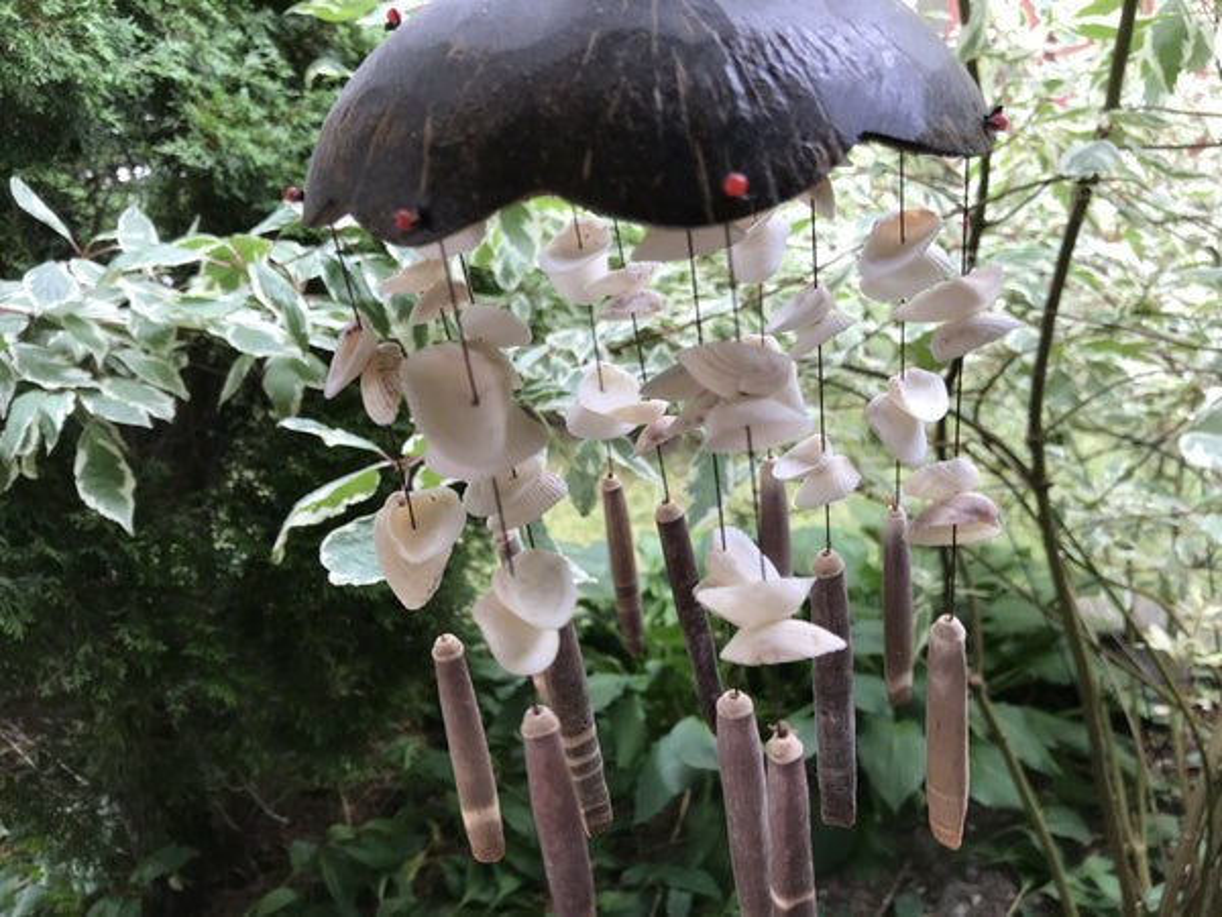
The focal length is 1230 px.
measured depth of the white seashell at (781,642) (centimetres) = 35.3
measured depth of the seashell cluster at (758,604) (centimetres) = 35.8
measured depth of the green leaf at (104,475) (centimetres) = 59.8
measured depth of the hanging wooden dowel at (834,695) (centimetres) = 41.4
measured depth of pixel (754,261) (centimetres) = 40.2
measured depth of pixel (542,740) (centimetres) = 37.0
